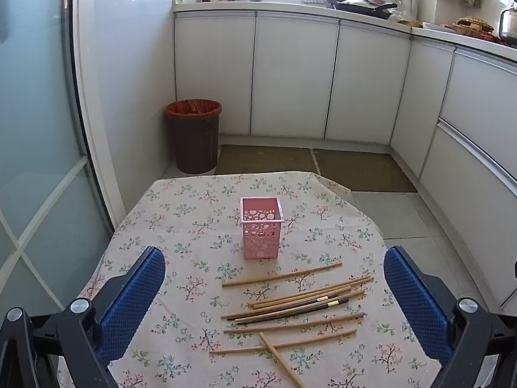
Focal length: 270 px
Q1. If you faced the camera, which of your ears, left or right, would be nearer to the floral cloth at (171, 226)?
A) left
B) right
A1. B) right

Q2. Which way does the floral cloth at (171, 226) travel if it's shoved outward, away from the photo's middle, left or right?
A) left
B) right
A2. A) left

